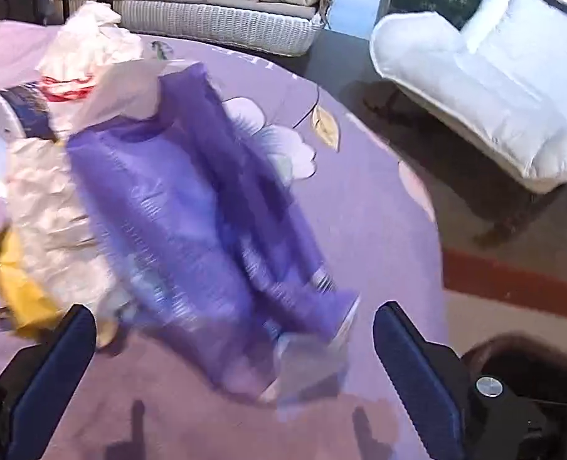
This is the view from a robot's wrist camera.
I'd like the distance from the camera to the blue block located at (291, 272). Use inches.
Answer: No blue block in view, so I can't say.
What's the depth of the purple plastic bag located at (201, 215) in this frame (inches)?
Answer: roughly 6.8 in
